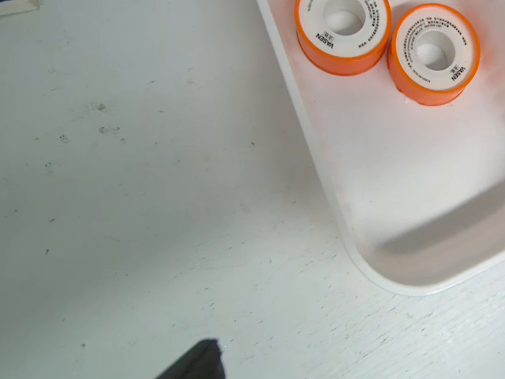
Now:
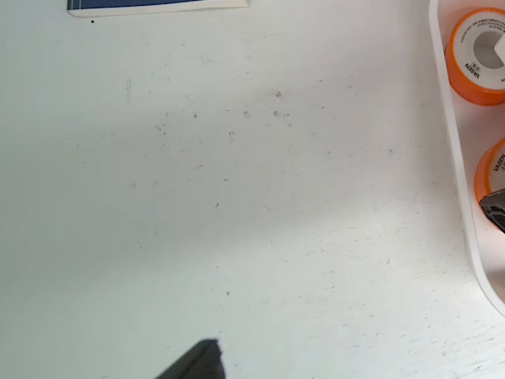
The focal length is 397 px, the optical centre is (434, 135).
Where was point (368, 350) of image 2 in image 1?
[264, 357]
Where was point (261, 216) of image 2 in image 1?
[108, 250]
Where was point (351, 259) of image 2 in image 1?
[227, 269]
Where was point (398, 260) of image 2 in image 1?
[280, 257]
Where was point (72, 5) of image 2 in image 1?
out of view
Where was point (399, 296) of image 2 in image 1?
[289, 293]
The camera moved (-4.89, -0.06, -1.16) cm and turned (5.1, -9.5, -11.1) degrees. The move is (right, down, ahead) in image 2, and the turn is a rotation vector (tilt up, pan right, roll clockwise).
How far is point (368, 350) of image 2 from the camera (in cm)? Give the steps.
In image 1: (264, 357)
Lens distortion: small, but non-square pixels can throw off triangulation
Estimated depth ≈ 27.7 cm
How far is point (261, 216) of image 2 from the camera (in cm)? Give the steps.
In image 1: (108, 250)
Lens distortion: small, but non-square pixels can throw off triangulation
Estimated depth ≈ 28.8 cm
